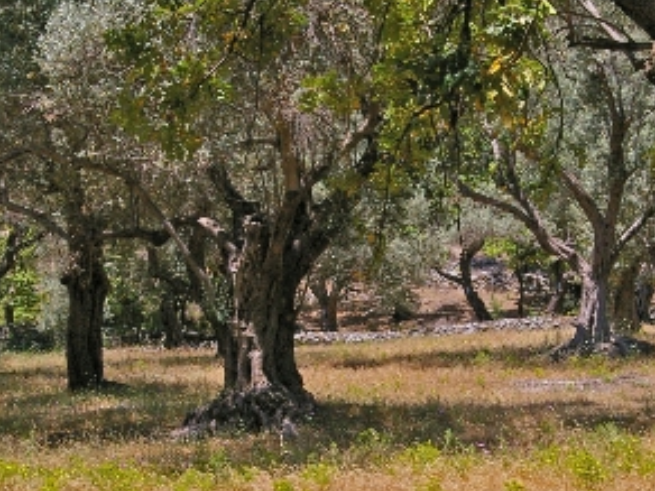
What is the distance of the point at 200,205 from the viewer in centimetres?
2016

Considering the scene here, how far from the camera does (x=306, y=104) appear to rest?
32.8 ft

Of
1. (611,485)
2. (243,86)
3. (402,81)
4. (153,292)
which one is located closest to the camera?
(402,81)

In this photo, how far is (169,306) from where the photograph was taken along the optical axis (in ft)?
159

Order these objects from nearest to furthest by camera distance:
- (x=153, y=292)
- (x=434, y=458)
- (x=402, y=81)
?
(x=402, y=81), (x=434, y=458), (x=153, y=292)

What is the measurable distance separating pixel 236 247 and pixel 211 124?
134 inches

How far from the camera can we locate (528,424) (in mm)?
16688

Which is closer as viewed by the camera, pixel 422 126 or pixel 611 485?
pixel 422 126

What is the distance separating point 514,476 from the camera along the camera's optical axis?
38.3 feet

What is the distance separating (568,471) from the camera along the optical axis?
11.6 metres

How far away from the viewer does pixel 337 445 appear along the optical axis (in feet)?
50.5

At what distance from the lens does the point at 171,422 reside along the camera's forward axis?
19138 mm

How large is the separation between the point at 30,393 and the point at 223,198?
9154 mm

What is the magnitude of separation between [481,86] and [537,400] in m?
14.9

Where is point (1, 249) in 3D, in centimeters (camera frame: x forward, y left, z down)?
(4611, 1192, 21)

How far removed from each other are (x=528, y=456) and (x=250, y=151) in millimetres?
7892

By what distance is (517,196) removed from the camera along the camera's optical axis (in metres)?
30.3

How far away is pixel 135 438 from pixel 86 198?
4952 mm

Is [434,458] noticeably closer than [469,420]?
Yes

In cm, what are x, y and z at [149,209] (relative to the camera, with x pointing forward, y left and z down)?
(1977, 281, -56)

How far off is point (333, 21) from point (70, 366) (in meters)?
14.5

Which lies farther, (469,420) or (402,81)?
(469,420)

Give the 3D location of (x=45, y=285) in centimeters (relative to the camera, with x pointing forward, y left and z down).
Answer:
(5330, 1195, 176)
